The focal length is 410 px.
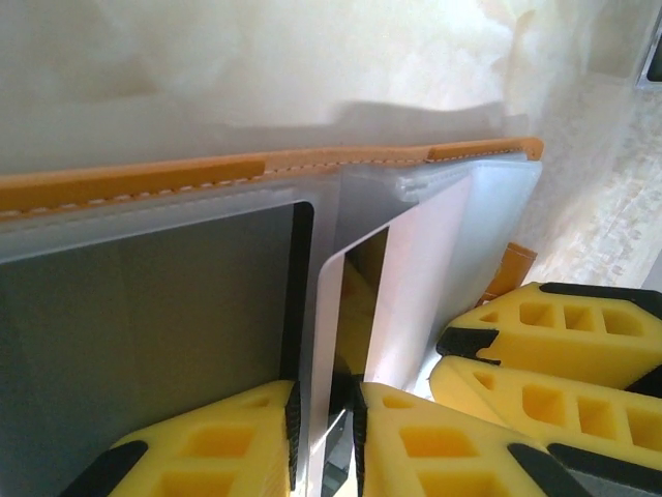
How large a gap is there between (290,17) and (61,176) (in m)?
0.041

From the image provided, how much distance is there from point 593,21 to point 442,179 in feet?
0.315

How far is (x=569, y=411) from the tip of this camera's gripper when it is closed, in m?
0.062

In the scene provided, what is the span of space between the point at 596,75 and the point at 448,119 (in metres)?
0.091

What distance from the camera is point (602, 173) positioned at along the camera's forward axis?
207 mm

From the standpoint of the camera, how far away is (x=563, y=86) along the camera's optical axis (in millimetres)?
136

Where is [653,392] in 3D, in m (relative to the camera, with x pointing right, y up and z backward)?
(0.100, -0.043, -0.122)

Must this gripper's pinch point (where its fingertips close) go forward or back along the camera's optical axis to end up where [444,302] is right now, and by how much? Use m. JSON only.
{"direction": "forward", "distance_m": 0.028}

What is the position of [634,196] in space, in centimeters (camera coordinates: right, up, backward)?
(21.5, 3.9, -27.8)

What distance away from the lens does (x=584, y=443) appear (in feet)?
0.314

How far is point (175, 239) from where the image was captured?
6.2cm

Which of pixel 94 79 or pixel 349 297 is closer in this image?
pixel 94 79

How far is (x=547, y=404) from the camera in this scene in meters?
0.109

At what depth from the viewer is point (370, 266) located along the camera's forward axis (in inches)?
3.15

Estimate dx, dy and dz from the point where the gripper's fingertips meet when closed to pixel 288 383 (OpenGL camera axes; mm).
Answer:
(-8, 6, 7)

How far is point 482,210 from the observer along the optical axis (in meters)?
0.109

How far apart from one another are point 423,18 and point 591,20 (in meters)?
0.085

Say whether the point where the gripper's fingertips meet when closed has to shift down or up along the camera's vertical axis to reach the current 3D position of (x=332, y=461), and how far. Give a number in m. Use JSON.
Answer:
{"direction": "down", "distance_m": 0.021}

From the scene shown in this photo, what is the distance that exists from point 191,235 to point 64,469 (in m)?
0.044

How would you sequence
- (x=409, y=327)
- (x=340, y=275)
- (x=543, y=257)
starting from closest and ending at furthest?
1. (x=340, y=275)
2. (x=409, y=327)
3. (x=543, y=257)

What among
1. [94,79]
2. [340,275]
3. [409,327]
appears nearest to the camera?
[94,79]

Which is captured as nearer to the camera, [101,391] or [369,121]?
[101,391]

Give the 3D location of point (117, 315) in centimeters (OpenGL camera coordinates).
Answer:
(-3.1, -0.9, -6.0)

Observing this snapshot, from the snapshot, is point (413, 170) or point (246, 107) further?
point (413, 170)

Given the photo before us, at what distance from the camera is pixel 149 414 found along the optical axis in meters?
0.070

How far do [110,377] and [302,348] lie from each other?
1.51 inches

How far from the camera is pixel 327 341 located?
0.081m
